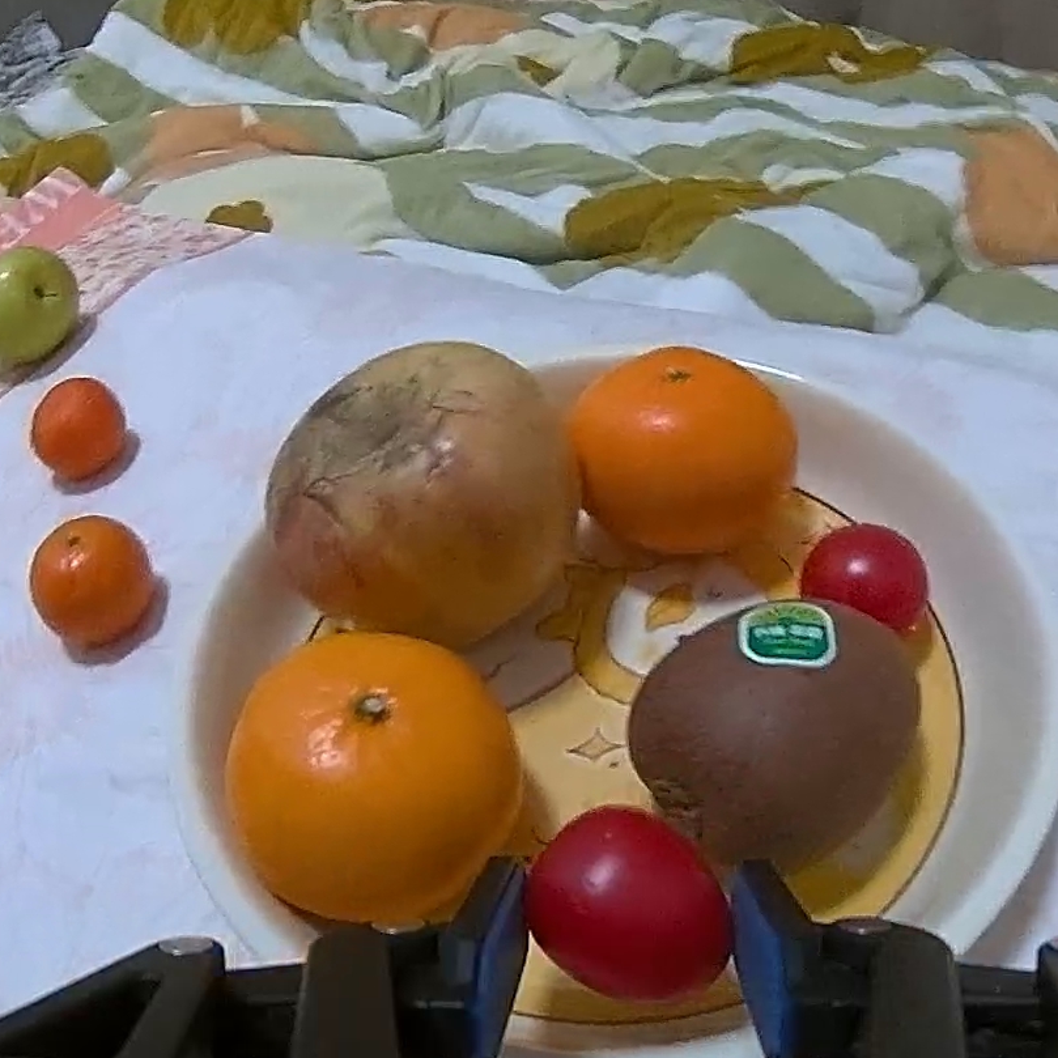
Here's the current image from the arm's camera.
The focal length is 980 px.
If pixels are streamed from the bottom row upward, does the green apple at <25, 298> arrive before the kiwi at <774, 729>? no
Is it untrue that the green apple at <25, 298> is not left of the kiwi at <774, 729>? yes
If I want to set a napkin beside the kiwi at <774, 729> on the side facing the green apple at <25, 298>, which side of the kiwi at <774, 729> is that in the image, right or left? left
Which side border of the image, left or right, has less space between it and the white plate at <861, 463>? right
